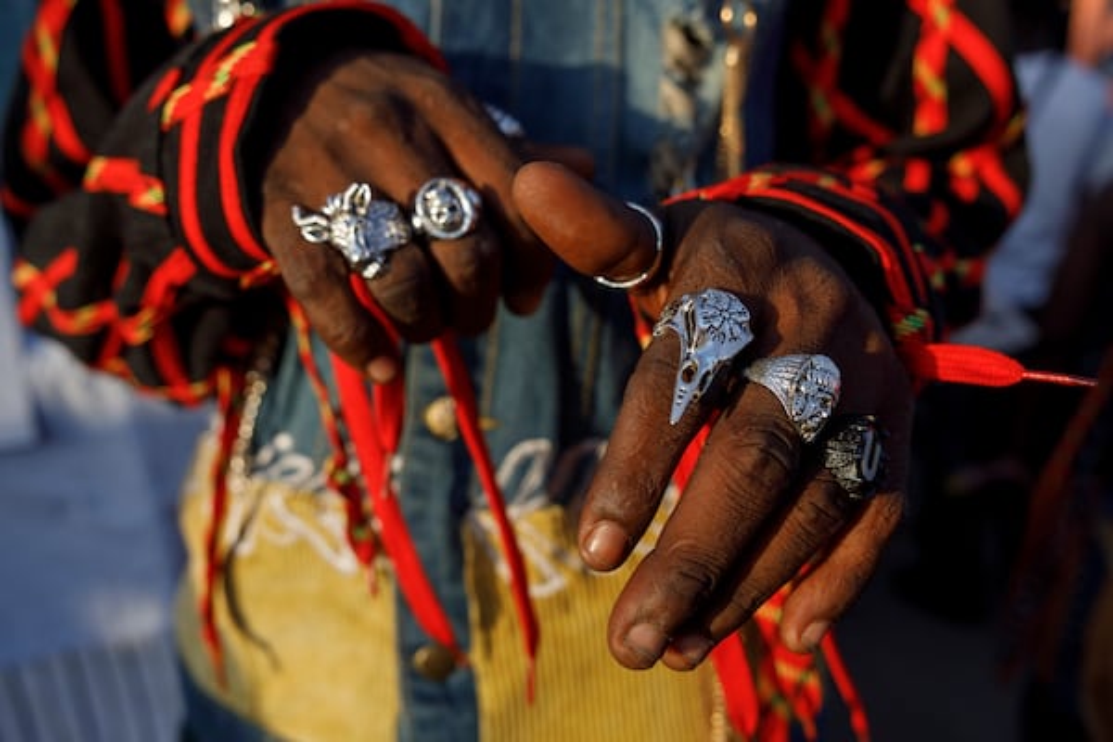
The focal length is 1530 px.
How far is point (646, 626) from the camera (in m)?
0.395
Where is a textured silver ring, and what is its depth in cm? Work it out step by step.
Position in the image: (703, 340)
Edge pixels: (676, 423), (720, 290)
Size in the image = √((720 − 676)² + (423 − 290)²) = 140 px
Physical size ≈ 3.7 cm
Distance from the camera = focal length × physical size / size in the image = 1530 × 3.7 / 140 = 40.4 cm
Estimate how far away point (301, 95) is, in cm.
49.0
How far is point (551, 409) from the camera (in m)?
0.597
